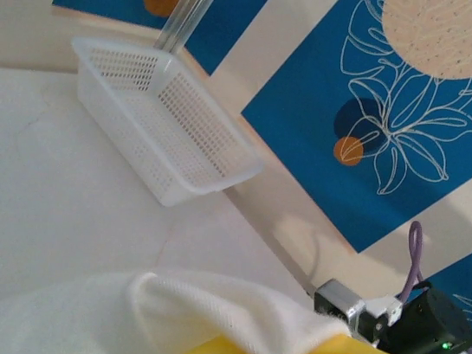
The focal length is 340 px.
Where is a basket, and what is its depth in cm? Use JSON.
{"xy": [177, 138], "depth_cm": 75.6}
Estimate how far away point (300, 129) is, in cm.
73.3
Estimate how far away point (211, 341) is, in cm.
7.6
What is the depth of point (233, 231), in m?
0.709
